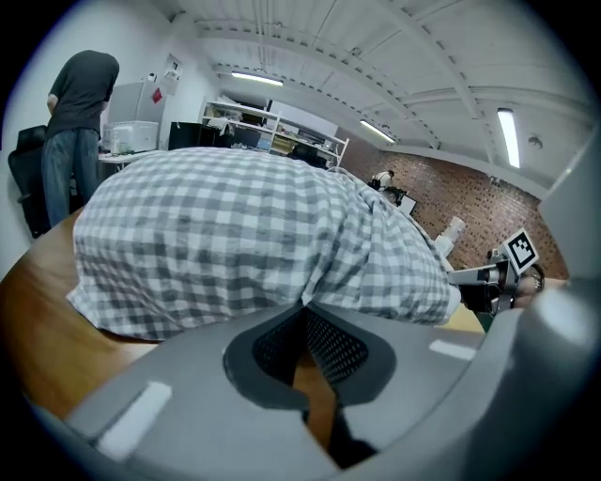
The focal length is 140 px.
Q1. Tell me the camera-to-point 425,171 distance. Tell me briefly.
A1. Point 425,171 sits about 2.82 meters away.

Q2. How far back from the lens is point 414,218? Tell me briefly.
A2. Its depth is about 3.00 meters.

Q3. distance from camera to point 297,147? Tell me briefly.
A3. About 1.55 meters from the camera.

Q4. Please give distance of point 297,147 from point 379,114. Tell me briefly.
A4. About 3.05 meters, straight-line.

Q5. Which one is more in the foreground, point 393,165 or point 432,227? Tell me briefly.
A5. point 432,227

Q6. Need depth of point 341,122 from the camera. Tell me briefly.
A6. About 3.66 meters from the camera.

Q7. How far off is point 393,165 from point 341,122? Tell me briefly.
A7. Just about 2.12 meters.

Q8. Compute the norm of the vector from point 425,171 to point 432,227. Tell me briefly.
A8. It comes to 1.53 meters.

